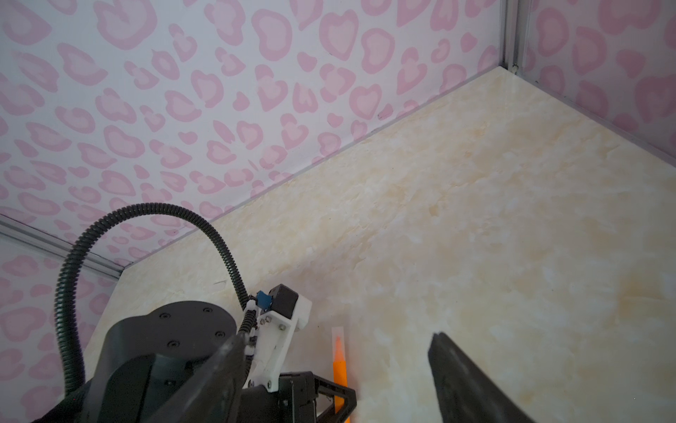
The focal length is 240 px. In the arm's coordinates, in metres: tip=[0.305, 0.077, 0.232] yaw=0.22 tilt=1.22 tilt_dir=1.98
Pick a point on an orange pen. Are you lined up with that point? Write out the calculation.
Orange pen: pixel (336, 331)
Spot straight below the gripper: (431, 395)
Offset right in the image ~ -0.108 m
Offset up in the image ~ 0.071 m
Image right, in the arm's axes = (cos(yaw), sin(yaw)) = (cos(0.22), sin(0.22)) = (0.976, 0.218)
Image up, in the arm's axes = (-sin(yaw), cos(yaw)) = (-0.218, 0.976)
Move = offset right * image right + offset up * image up = -0.108 * (0.976, 0.218) + 0.071 * (-0.218, 0.976) = (-0.121, 0.046) m
New position = tip + move = (0.305, 0.077) + (-0.121, 0.046) = (0.184, 0.123) m
Distance to move = sqrt((-0.121)**2 + 0.046**2) = 0.129 m
Lined up (within 0.02 m)? 0.129 >= 0.02, so no
